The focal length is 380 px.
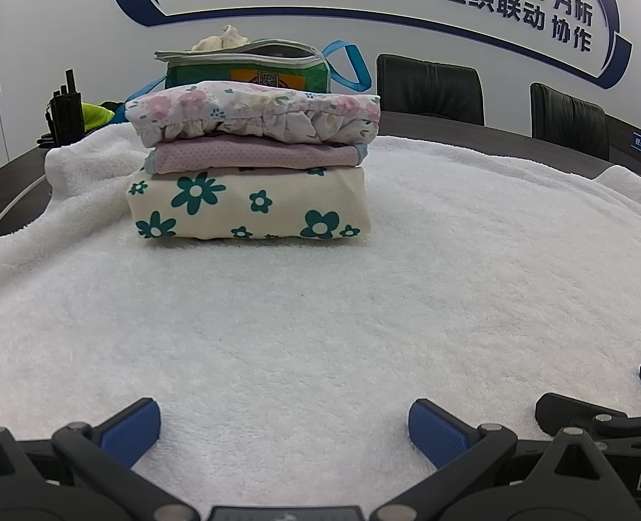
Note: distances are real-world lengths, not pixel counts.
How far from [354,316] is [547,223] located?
26.3 centimetres

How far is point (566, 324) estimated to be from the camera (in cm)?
19.1

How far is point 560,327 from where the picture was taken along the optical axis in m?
0.19

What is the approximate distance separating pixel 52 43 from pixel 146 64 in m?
0.83

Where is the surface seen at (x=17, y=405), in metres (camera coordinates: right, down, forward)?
(-0.133, 0.059, 0.117)

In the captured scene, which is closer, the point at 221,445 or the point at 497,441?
the point at 497,441

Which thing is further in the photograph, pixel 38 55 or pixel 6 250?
pixel 38 55

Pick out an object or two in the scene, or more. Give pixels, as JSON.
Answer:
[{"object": "white wall", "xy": [31, 21]}]

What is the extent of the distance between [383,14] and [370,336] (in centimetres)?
254.9

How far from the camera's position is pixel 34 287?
19.0 cm

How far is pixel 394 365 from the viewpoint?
0.524 ft

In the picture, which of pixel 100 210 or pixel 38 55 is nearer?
pixel 100 210

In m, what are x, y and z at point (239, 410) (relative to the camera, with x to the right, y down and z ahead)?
(-0.031, 0.057, 0.134)

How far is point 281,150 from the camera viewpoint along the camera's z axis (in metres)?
0.22

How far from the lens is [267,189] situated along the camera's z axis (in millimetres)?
224

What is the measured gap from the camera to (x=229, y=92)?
207 mm

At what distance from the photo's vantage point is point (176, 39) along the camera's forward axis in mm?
2101

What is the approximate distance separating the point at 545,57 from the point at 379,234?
2865mm
